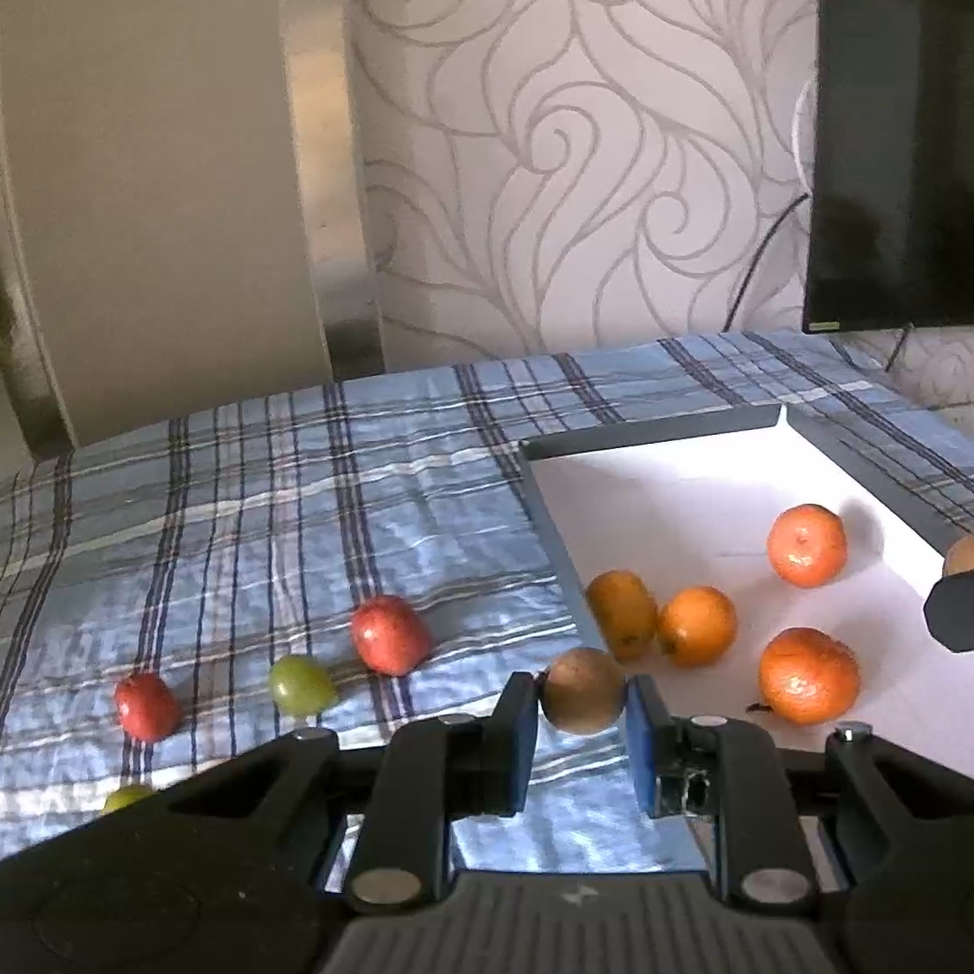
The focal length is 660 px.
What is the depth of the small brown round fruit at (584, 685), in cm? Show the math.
True size ≈ 2.0 cm
Edges: (579, 734), (588, 648)
Size in the image = √((588 − 579)² + (734 − 648)²) = 86 px
Depth = focal length × true size / size in the image = 660 × 2.0 / 86 = 15.3 cm
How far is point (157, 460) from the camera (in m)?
0.415
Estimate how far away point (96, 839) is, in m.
0.055
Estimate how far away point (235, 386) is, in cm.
54.7
